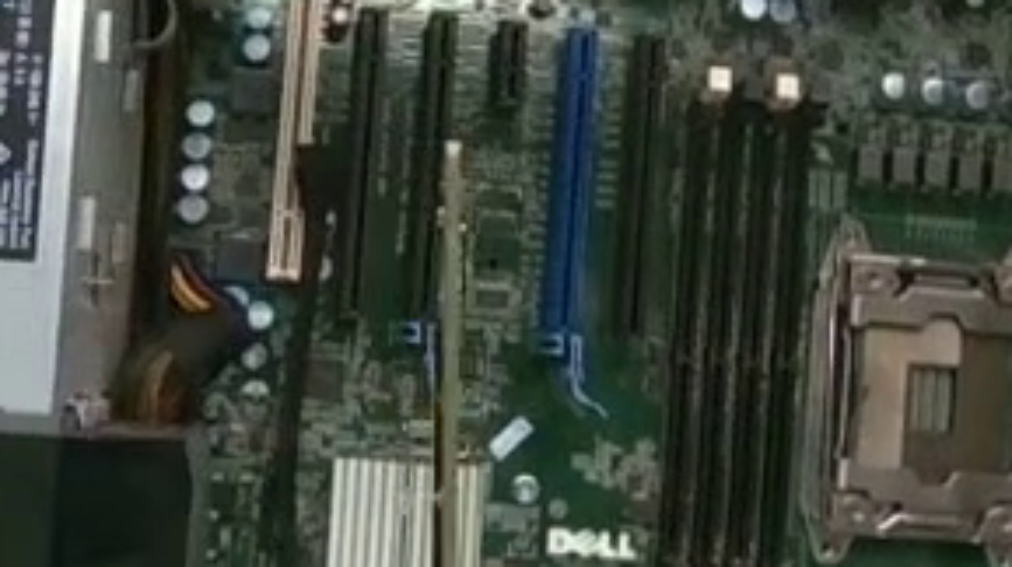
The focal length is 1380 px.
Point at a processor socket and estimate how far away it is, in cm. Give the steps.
Location: (933, 351)
Edge pixels: (923, 535), (939, 263)
Span in pixels = √((939 - 923)² + (535 - 263)²) = 272 px
Actual span ≈ 8.2 cm
Distance from the camera = focal length · actual span / span in pixels = 1380 · 8.2 / 272 = 41.6 cm
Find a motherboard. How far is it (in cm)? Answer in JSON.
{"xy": [768, 117], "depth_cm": 40.9}
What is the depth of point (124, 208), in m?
0.359
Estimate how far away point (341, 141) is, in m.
0.406
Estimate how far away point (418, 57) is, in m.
0.407
